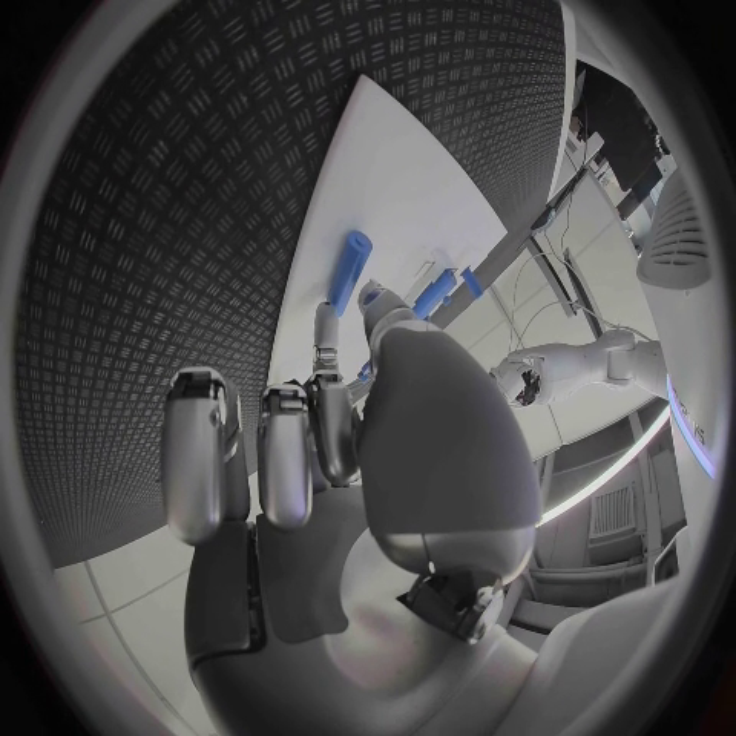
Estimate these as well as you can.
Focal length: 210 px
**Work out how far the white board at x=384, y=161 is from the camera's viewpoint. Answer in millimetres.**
about 77 millimetres

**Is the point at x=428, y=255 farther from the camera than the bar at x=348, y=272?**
yep

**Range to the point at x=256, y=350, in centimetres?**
about 14.2 centimetres

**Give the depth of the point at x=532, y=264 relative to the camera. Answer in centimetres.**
about 109.1 centimetres

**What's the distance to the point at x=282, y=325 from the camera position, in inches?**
about 5.2 inches

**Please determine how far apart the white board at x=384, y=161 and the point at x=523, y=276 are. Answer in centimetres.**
about 163.2 centimetres

